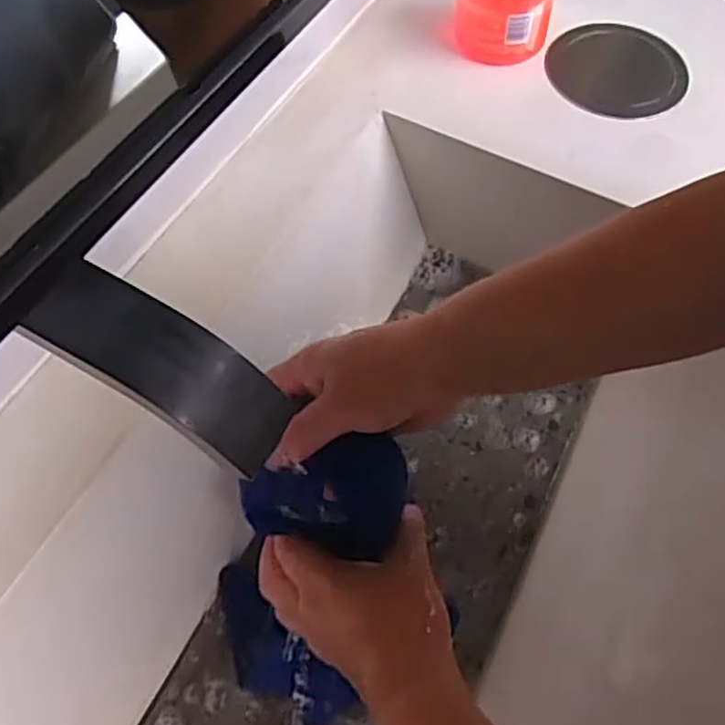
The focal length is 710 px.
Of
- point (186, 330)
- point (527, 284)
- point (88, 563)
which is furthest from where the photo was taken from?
point (88, 563)

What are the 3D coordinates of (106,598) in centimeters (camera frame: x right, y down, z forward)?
(-16.7, 15.0, 51.8)

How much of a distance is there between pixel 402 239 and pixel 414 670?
1.308ft

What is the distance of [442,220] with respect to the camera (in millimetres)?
666

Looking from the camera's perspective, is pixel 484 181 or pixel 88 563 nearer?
pixel 88 563

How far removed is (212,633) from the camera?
1.863ft

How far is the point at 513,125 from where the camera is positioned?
553 millimetres

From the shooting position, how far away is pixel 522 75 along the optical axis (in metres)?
0.585

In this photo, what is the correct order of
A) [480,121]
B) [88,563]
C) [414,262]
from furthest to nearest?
[414,262], [480,121], [88,563]

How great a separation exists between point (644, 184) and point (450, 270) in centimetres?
21.8

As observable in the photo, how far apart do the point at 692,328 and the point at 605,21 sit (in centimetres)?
41.1

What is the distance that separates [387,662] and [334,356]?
14.8cm

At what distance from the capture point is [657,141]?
21.43 inches

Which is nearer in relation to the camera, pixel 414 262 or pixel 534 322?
pixel 534 322

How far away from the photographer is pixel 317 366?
38.2 centimetres

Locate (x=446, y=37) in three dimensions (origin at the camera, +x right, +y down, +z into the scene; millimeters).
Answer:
(76, -294, 595)

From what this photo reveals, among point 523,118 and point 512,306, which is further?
point 523,118

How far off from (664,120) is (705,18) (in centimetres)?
15.3

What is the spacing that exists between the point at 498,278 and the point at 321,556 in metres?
0.186

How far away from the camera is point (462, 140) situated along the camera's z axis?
1.830ft

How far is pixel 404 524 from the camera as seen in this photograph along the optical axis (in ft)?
1.441

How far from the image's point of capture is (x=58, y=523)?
0.460 metres

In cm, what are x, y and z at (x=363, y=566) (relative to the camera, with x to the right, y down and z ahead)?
(0.2, 10.8, 41.6)
